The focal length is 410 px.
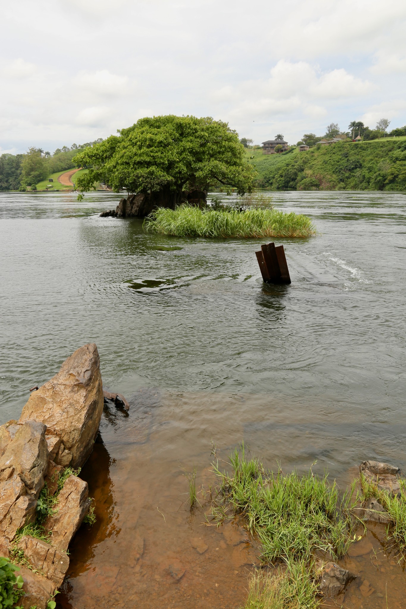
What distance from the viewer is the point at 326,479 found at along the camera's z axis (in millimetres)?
4750

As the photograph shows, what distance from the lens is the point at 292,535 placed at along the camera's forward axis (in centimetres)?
393

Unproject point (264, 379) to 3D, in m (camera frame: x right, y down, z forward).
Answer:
(1.12, 1.36, 7.54)

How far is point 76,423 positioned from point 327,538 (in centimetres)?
289

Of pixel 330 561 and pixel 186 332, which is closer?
pixel 330 561

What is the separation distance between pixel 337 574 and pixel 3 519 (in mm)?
2876

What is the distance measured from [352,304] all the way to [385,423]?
6531mm

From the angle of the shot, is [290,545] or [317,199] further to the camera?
[317,199]

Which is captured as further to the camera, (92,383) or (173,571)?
(92,383)

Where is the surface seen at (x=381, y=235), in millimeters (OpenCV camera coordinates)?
(11424, -4427, 26500)

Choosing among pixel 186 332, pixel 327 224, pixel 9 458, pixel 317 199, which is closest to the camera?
pixel 9 458

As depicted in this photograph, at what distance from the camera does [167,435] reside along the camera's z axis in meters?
5.67

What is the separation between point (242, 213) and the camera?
26.6 meters

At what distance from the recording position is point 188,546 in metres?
3.91

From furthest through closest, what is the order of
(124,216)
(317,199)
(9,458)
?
(317,199)
(124,216)
(9,458)

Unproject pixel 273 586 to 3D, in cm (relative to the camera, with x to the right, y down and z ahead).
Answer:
(58, 233, 342)

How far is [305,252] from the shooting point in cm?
2091

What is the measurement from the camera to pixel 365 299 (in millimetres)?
12695

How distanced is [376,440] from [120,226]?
29.0m

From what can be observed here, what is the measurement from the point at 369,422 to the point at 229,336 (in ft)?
13.8

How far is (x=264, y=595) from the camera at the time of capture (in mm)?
3328

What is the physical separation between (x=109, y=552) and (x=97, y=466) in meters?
1.32

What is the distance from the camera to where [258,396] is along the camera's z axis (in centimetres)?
684
